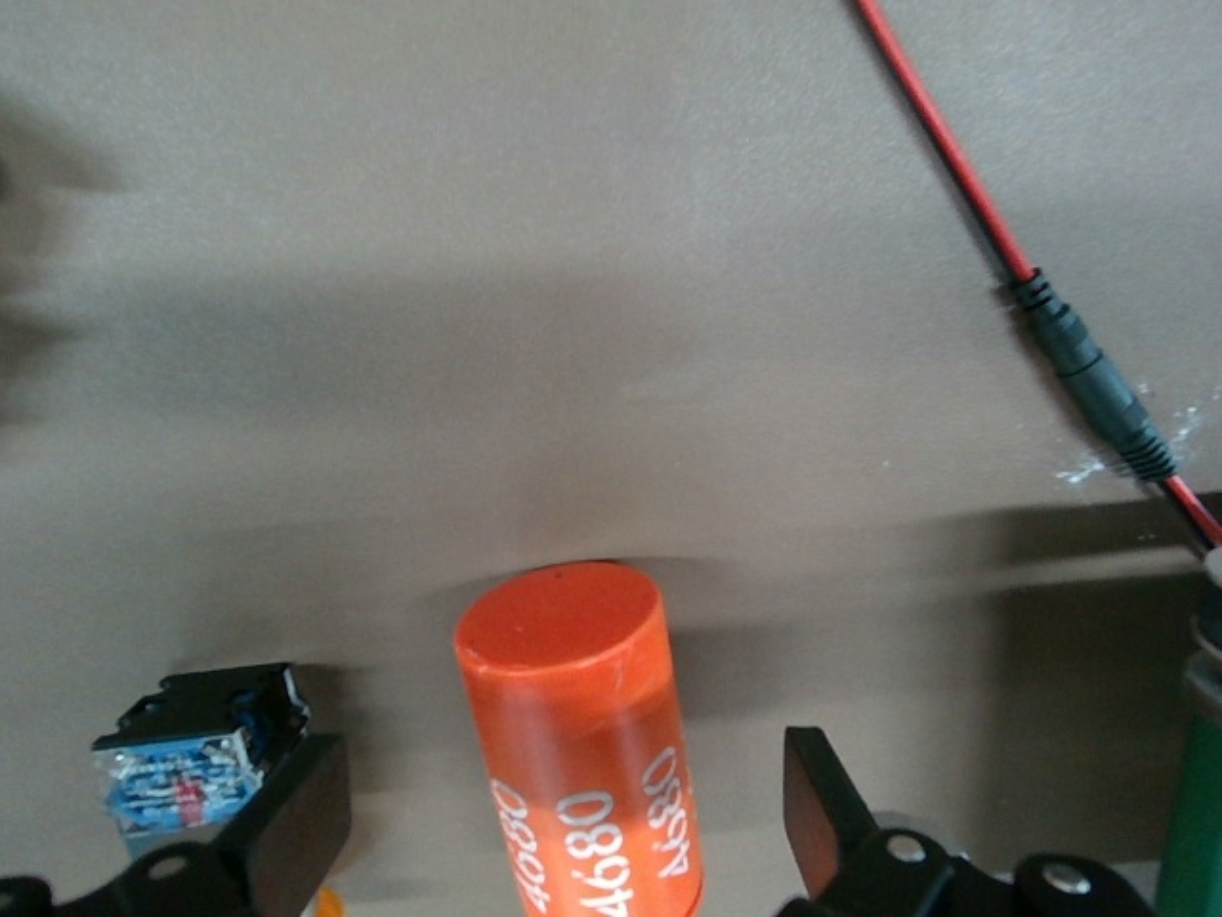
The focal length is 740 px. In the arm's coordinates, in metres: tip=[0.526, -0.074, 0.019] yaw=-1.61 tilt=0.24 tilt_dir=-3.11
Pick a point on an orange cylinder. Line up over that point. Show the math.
Orange cylinder: at (573, 747)
Where the gripper would land: (570, 746)
Gap right in the picture ≈ 0.003 m
Gap up in the picture ≈ 0.011 m
Picture right, in the arm's axes = (cos(yaw), sin(yaw)) = (cos(-1.61), sin(-1.61)) = (-0.039, -0.999)
Picture up, in the arm's axes = (-sin(yaw), cos(yaw)) = (0.999, -0.039)
Move = gap right × picture right + gap up × picture up = 0.003 × (-0.039, -0.999) + 0.011 × (0.999, -0.039) = (0.011, -0.003) m
Target = tip + move = (0.526, -0.074) + (0.011, -0.003) = (0.537, -0.077) m
Distance to move = √(0.011² + (-0.003)²) = 0.011 m
Lined up before moving (within 0.02 m)? 0.011 < 0.02, so yes
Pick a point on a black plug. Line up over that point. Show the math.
Black plug: at (1089, 373)
Where the gripper would land: (570, 746)
Gap right in the picture ≈ 0.119 m
Gap up in the picture ≈ 0.076 m
Picture right, in the arm's axes = (cos(yaw), sin(yaw)) = (cos(-1.61), sin(-1.61)) = (-0.039, -0.999)
Picture up, in the arm's axes = (-sin(yaw), cos(yaw)) = (0.999, -0.039)
Move = gap right × picture right + gap up × picture up = 0.119 × (-0.039, -0.999) + 0.076 × (0.999, -0.039) = (0.071, -0.122) m
Target = tip + move = (0.526, -0.074) + (0.071, -0.122) = (0.597, -0.196) m
Distance to move = √(0.071² + (-0.122)²) = 0.141 m
Lined up before moving (within 0.02 m)? 0.141 ≥ 0.02, so no
